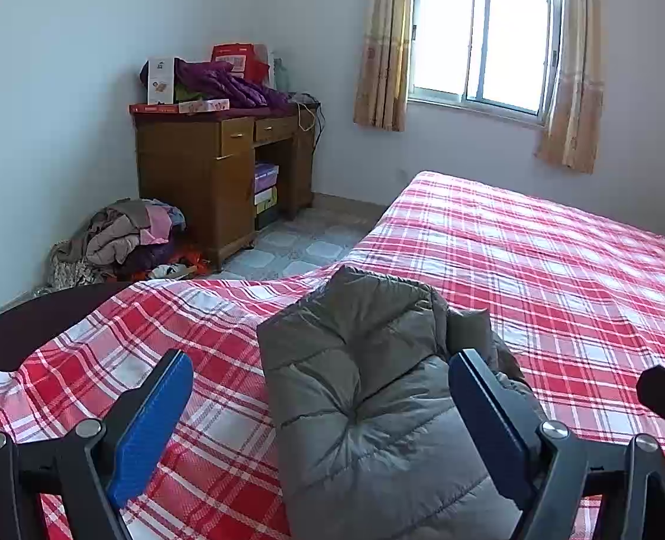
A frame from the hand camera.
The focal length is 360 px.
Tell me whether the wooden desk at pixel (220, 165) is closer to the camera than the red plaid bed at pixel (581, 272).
No.
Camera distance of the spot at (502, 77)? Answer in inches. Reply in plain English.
Relative to the camera, the spot at (502, 77) sits at a depth of 77.4 inches.
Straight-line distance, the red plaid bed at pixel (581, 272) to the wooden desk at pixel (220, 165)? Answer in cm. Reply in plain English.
The estimated distance from the wooden desk at pixel (220, 165) to the red plaid bed at pixel (581, 272) is 150.0 centimeters.
